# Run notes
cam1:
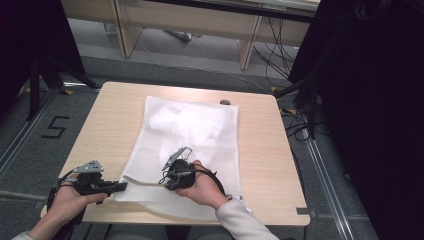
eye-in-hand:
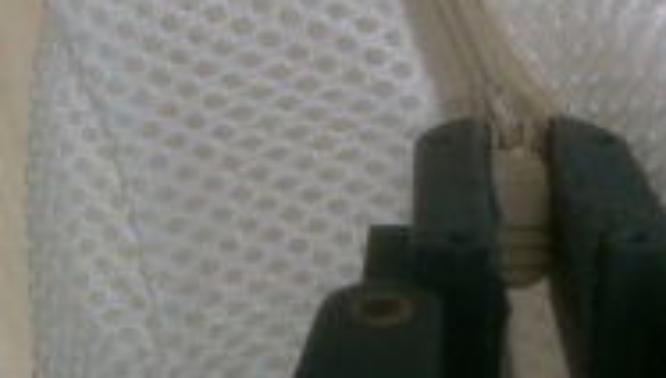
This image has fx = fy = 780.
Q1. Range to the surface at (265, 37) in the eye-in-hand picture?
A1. 9.8 centimeters.

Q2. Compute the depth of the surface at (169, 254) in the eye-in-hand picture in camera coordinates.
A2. 10.0 centimeters.

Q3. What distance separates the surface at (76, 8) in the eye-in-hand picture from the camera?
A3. 10.3 centimeters.

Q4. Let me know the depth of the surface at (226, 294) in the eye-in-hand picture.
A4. 9.9 centimeters.

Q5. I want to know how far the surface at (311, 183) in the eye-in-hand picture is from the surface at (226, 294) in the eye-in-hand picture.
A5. 1.7 centimeters.

